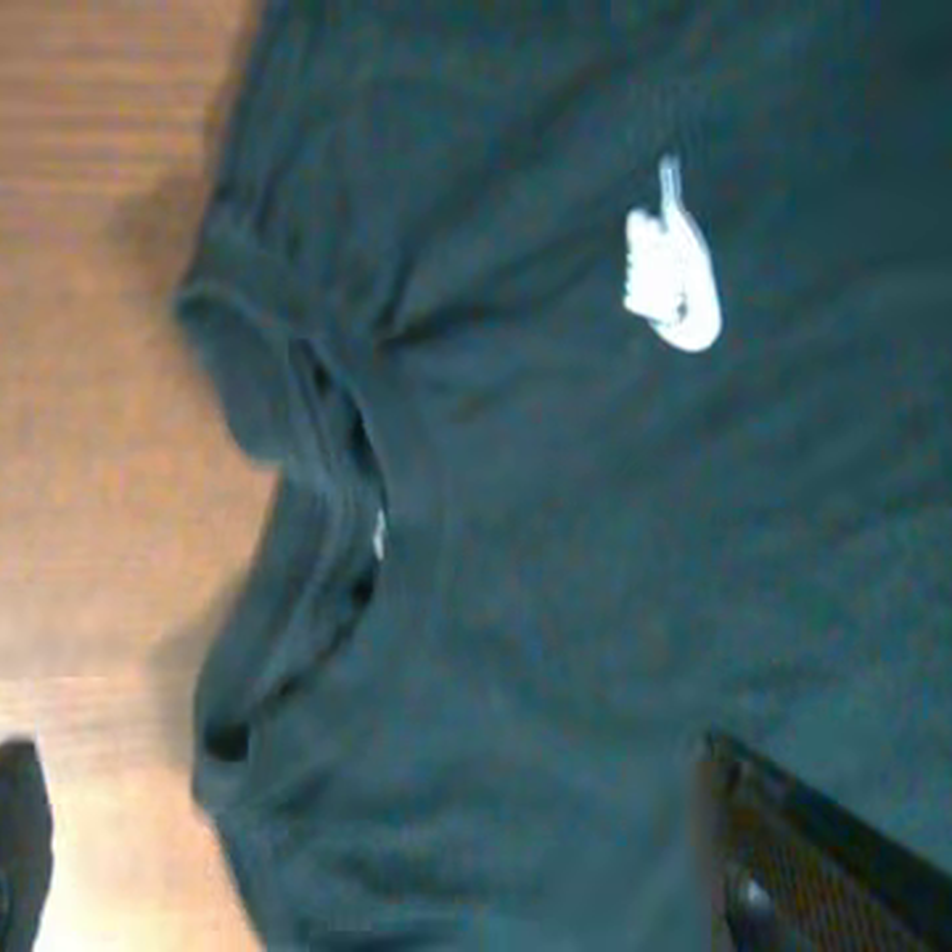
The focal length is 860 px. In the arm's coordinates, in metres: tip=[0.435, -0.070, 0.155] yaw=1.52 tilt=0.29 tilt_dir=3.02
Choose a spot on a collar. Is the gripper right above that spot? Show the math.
Collar: at (308, 503)
Spot straight below the gripper: (362, 504)
Error right in the image ≈ -0.016 m
Error up in the image ≈ -0.001 m
Image right, in the arm's axes = (cos(yaw), sin(yaw)) = (cos(1.52), sin(1.52)) = (0.051, 0.999)
Image up, in the arm's axes = (-sin(yaw), cos(yaw)) = (-0.999, 0.051)
Move = error right * image right + error up * image up = -0.016 * (0.051, 0.999) + (-0.001) * (-0.999, 0.051) = (0.000, -0.016) m
Goal = tip + move = (0.435, -0.070) + (0.000, -0.016) = (0.435, -0.086) m
Distance to move = sqrt(0.000^2 + (-0.016)^2) = 0.016 m
Lined up (within 0.02 m)? 0.016 < 0.02, so yes
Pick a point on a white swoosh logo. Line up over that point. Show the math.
White swoosh logo: at (673, 257)
Spot straight below the gripper: (362, 504)
Error right in the image ≈ 0.088 m
Error up in the image ≈ 0.072 m
Image right, in the arm's axes = (cos(yaw), sin(yaw)) = (cos(1.52), sin(1.52)) = (0.051, 0.999)
Image up, in the arm's axes = (-sin(yaw), cos(yaw)) = (-0.999, 0.051)
Move = error right * image right + error up * image up = 0.088 * (0.051, 0.999) + 0.072 * (-0.999, 0.051) = (-0.067, 0.092) m
Goal = tip + move = (0.435, -0.070) + (-0.067, 0.092) = (0.368, 0.022) m
Distance to move = sqrt((-0.067)^2 + 0.092^2) = 0.114 m
Already lined up (within 0.02 m)? 0.114 >= 0.02, so no
